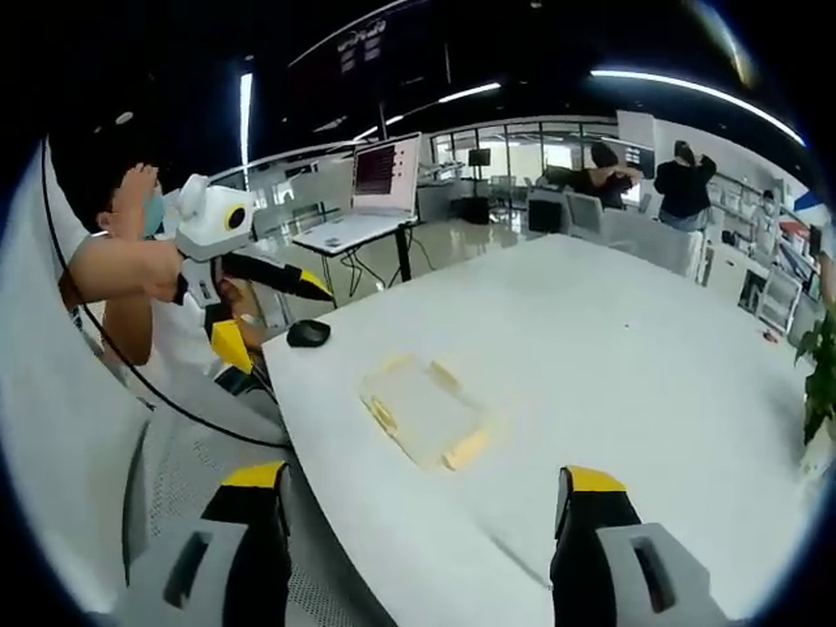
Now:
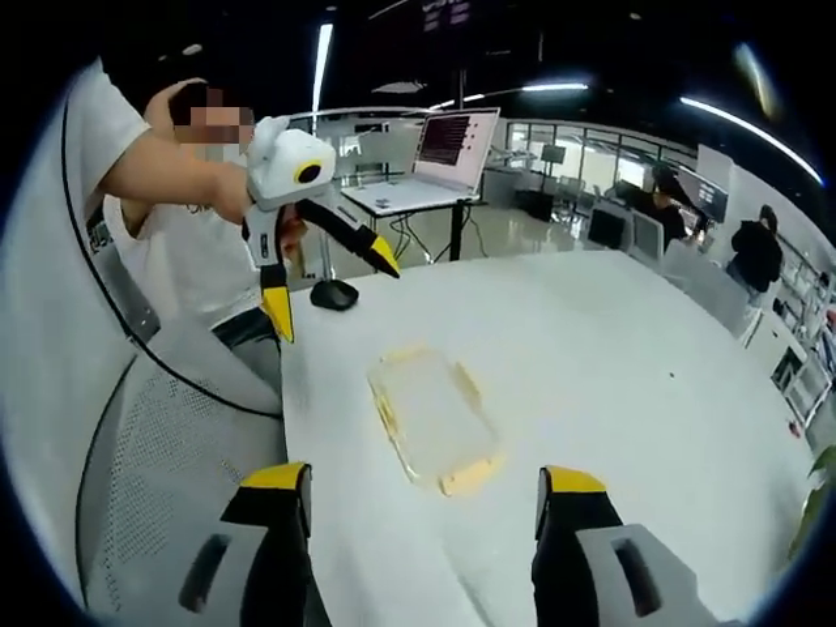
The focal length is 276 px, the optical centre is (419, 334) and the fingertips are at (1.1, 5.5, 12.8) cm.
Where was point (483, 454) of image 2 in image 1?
[474, 428]
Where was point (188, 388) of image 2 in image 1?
[204, 433]
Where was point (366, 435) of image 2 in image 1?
[369, 440]
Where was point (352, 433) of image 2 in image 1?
[356, 442]
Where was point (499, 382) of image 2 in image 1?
[473, 368]
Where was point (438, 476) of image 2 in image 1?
[441, 455]
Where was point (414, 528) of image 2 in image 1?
[433, 503]
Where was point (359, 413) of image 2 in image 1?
[358, 424]
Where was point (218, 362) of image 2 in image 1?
[224, 407]
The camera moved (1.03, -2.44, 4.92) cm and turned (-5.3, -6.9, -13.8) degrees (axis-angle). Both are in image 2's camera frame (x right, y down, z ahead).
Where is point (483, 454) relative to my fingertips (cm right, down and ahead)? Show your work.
In image 1: (474, 428)
Lens distortion: too large to triangulate
Depth ≈ 26.2 cm
Right of the camera ≈ 6.6 cm
Down from the camera ≈ 12.5 cm
Offset = (right, down, depth) − fingertips = (6.6, 12.5, 26.2) − (1.1, 5.5, 12.8) = (5.5, 7.0, 13.4) cm
Would closing now pinch that exact spot? no
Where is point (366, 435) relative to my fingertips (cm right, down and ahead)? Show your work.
In image 1: (369, 440)
Lens distortion: small
With the camera's turn undone = (369, 440) rotated by (5.3, 6.9, 13.8) degrees = (384, 400)
Disparity in y = 400 − 435 = -35 px
Pixels from centre = 400 − 334 = 66 px
Depth = (focal length × move down − pixels from centre × move ahead) / disparity = (276 × (-2.44) − 66 × 4.92) / (-35) = (-673.44 − 324.72) / (-35) = -998.16 / (-35) = 28.5 cm
Right of the camera ≈ -5.9 cm
Down from the camera ≈ 11.1 cm
Offset = (right, down, depth) − fingertips = (-5.9, 11.1, 28.5) − (1.1, 5.5, 12.8) = (-7.0, 5.6, 15.7) cm
Would closing now pinch that exact spot? no
